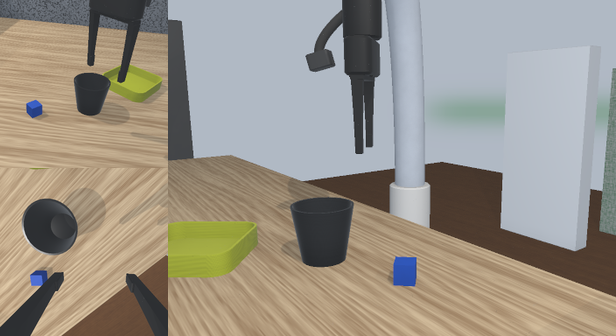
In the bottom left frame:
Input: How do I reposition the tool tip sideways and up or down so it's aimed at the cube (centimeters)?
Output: 12.5 centimeters left / 6.1 centimeters down
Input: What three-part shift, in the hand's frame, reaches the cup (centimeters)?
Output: 9.6 centimeters left / 4.7 centimeters up / 13.2 centimeters forward
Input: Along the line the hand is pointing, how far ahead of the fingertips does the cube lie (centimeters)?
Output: approx. 11.6 centimeters
